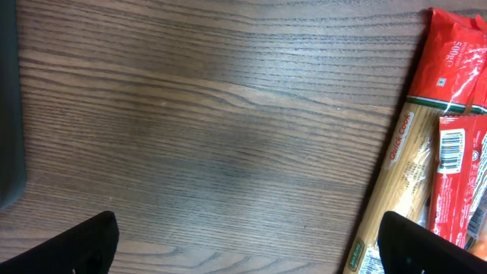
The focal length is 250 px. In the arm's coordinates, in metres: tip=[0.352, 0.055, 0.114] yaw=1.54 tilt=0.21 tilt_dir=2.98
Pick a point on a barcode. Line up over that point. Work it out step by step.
Barcode: pixel (452, 137)
Going straight down, the gripper lands at: (239, 142)
Error right in the picture: about 0.151 m
Error up in the picture: about 0.016 m
Picture right, in the arm's axes = (cos(yaw), sin(yaw)) = (cos(1.54), sin(1.54)) = (0.031, 1.000)
Picture up, in the arm's axes = (-sin(yaw), cos(yaw)) = (-1.000, 0.031)
Move = error right * picture right + error up * picture up = 0.151 * (0.031, 1.000) + 0.016 * (-1.000, 0.031) = (-0.011, 0.151) m
Goal = tip + move = (0.352, 0.055) + (-0.011, 0.151) = (0.341, 0.206) m
Distance to move = sqrt((-0.011)^2 + 0.151^2) = 0.151 m
Lined up before the move (within 0.02 m)? 0.151 >= 0.02, so no
